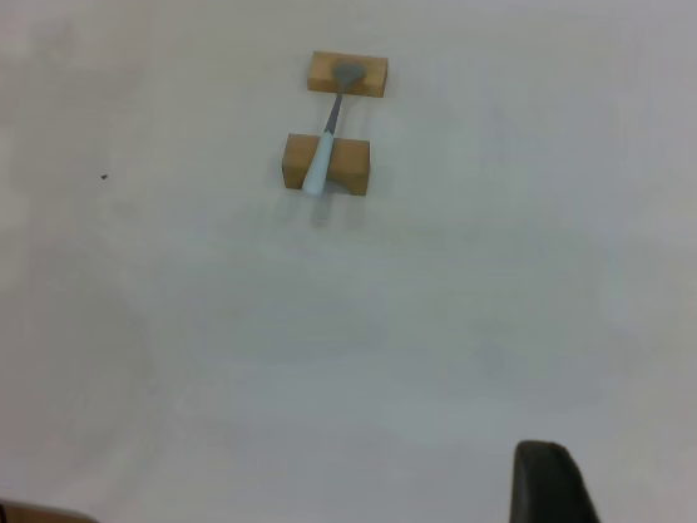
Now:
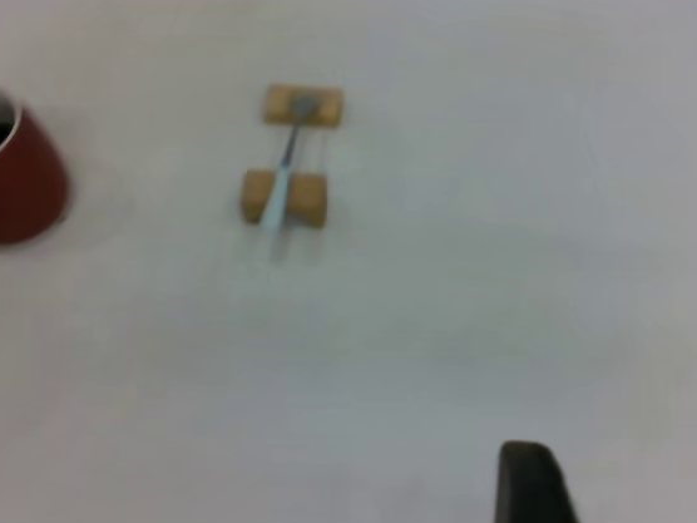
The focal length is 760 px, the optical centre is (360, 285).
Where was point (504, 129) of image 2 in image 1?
[553, 102]
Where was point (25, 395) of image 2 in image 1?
[64, 352]
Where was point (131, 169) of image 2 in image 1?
[173, 133]
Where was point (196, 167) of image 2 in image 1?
[238, 132]
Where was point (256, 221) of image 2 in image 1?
[298, 187]
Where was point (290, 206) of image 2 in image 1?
[332, 172]
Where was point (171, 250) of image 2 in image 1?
[211, 214]
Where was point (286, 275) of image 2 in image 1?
[326, 242]
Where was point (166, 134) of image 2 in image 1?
[209, 99]
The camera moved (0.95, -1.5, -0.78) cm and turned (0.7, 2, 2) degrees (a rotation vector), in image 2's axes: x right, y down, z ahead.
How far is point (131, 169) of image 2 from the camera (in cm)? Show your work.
Match in image 1: (173, 133)
Lens distortion: small
Without the rotation = (173, 133) rotated by (-0.7, -2, -2) degrees = (140, 148)
Parallax in y = 148 − 169 = -21 px
Pixels from centre = 148 − 285 = -137 px
Depth = (focal length × move down − pixels from centre × move ahead) / parallax = (760 × (-1.5) − (-137) × (-0.78)) / (-21) = (-1140 − 106.86) / (-21) = -1246.86 / (-21) = 59.4 cm
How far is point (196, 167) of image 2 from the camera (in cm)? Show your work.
Match in image 1: (238, 132)
Lens distortion: small
Without the rotation = (238, 132) rotated by (-0.7, -2, -2) degrees = (206, 146)
Parallax in y = 146 − 167 = -21 px
Pixels from centre = 146 − 285 = -139 px
Depth = (focal length × move down − pixels from centre × move ahead) / parallax = (760 × (-1.5) − (-139) × (-0.78)) / (-21) = (-1140 − 108.42) / (-21) = -1248.42 / (-21) = 59.4 cm
